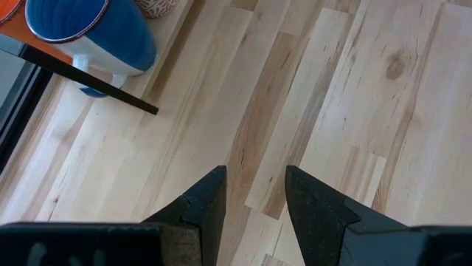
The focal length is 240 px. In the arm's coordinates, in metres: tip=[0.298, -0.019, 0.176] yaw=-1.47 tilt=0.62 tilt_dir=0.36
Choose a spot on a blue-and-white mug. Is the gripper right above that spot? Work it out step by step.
Blue-and-white mug: at (97, 29)
Where the gripper would land: (275, 188)
Offset right in the image ≈ -0.139 m
Offset up in the image ≈ 0.128 m
Image right, in the arm's axes = (cos(yaw), sin(yaw)) = (cos(-1.47), sin(-1.47)) = (0.101, -0.995)
Image up, in the arm's axes = (-sin(yaw), cos(yaw)) = (0.995, 0.101)
Move = offset right × image right + offset up × image up = -0.139 × (0.101, -0.995) + 0.128 × (0.995, 0.101) = (0.113, 0.151) m
Goal = tip + move = (0.298, -0.019) + (0.113, 0.151) = (0.411, 0.132) m
Length of the move = √(0.113² + 0.151²) = 0.189 m
Lined up (within 0.02 m)? 0.189 ≥ 0.02, so no
